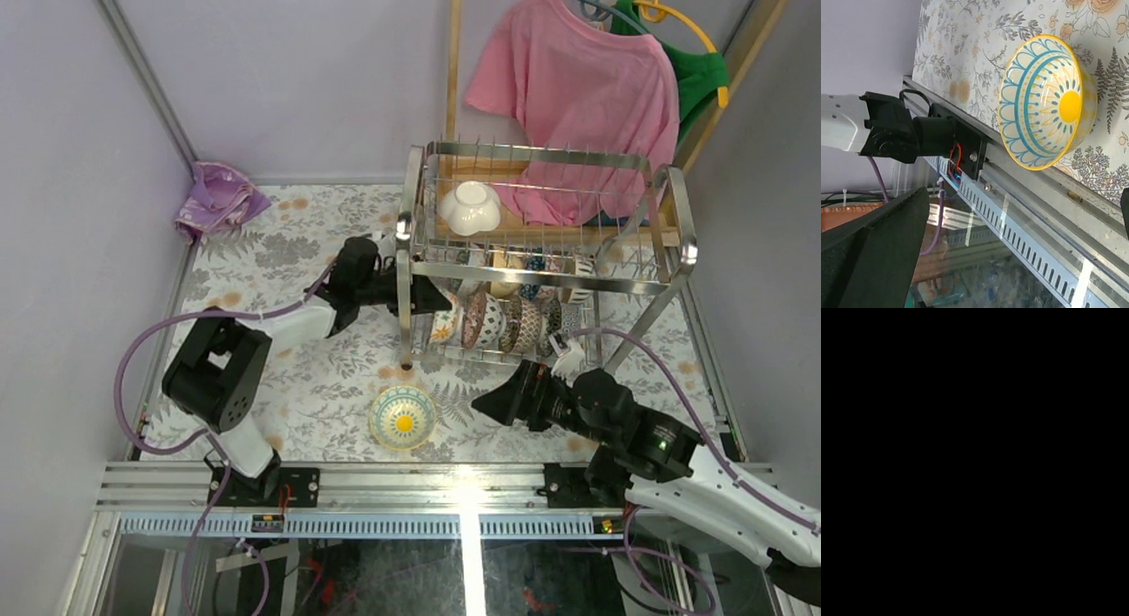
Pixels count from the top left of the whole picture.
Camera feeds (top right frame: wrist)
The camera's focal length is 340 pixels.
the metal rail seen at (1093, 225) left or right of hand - Right.
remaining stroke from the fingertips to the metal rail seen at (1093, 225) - 7 cm.
